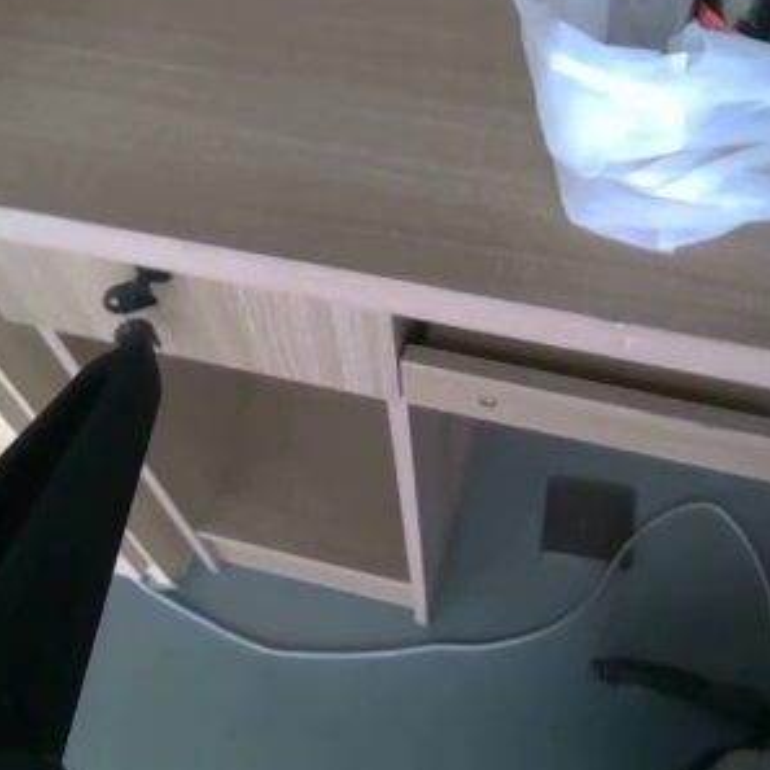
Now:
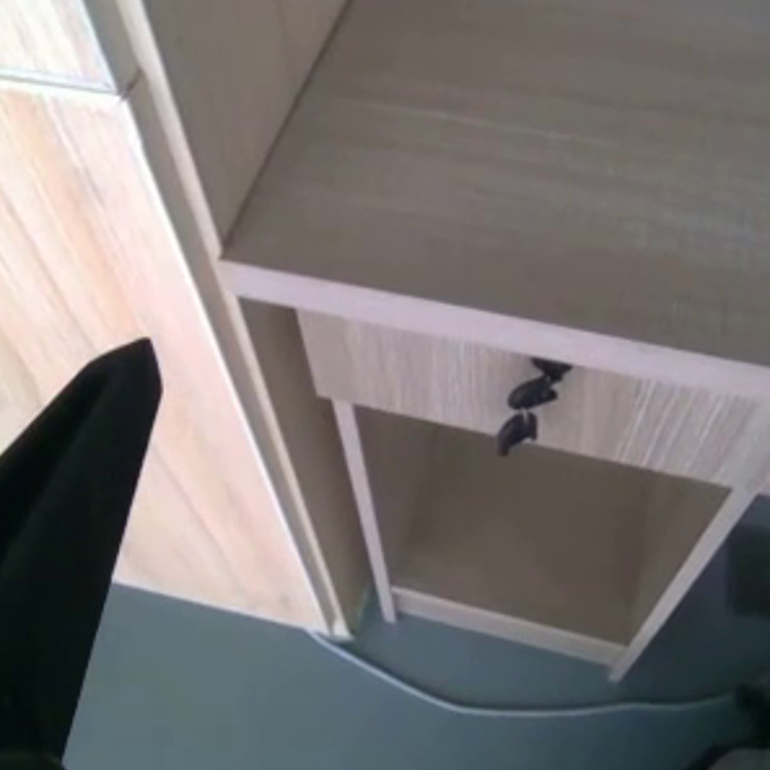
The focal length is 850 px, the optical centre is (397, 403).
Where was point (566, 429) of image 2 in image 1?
[205, 341]
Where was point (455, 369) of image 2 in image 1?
[88, 283]
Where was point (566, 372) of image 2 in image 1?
[168, 279]
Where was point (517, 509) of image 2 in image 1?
[325, 459]
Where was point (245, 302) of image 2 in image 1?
out of view
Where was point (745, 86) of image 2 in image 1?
[356, 22]
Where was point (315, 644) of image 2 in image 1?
[141, 592]
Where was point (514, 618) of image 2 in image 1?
[313, 560]
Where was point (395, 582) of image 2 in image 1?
[201, 527]
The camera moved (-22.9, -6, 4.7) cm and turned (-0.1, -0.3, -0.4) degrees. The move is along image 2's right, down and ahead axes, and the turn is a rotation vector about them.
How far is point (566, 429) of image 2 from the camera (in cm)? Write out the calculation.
Same point in image 1: (205, 341)
Lens distortion: small
With the camera's turn undone = (205, 341) rotated by (0.1, 0.3, 0.4) degrees = (210, 338)
Disparity in x = 210 - 566 = -356 px
Pixels from centre = 210 - 397 = -187 px
Depth = (focal length * move right - pixels from centre * move ahead) / disparity = (850 * (-22.9) - (-187) * 4.7) / (-356) = (-19465 - (-878.9)) / (-356) = -18586.1 / (-356) = 52.2 cm
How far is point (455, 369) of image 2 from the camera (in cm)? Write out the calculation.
Same point in image 1: (88, 283)
Lens distortion: small
With the camera's turn undone = (88, 283) rotated by (0.1, 0.3, 0.4) degrees = (94, 280)
Disparity in x = 94 - 455 = -361 px
Pixels from centre = 94 - 397 = -303 px
Depth = (focal length * move right - pixels from centre * move ahead) / disparity = (850 * (-22.9) - (-303) * 4.7) / (-361) = (-19465 - (-1424.1)) / (-361) = -18040.9 / (-361) = 50.0 cm
